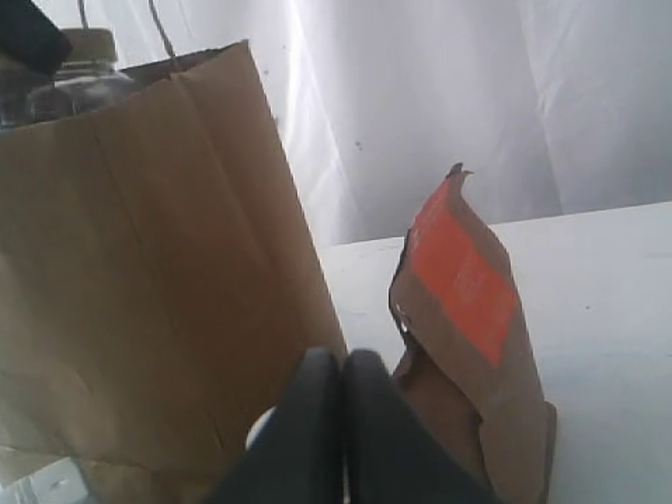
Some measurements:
(1) Between the spot at (542, 75) and the table at (665, 333), which is nearer the lens? Answer in JSON.
Solution: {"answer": "table at (665, 333)"}
(2) Is the spot at (23, 202) in front of the spot at (281, 105), as seen from the camera? Answer in JSON.
Solution: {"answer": true}
(3) Using depth, how far is the table at (665, 333) from the spot at (542, 75) (centimetres)? Answer in JSON.
Solution: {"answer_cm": 34.6}
(4) Which lies at the greater depth: the spot at (470, 200) or the spot at (128, 375)? Answer in JSON.
Solution: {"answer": "spot at (470, 200)"}
(5) Looking at this photo, what's the depth of the spot at (323, 368) (centimetres)? Answer in JSON.
Solution: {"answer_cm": 10.5}
(6) Please tell me the depth of the spot at (612, 267) as seen from the camera. (Unit: centimetres) Answer in JSON.
Solution: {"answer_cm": 58.6}
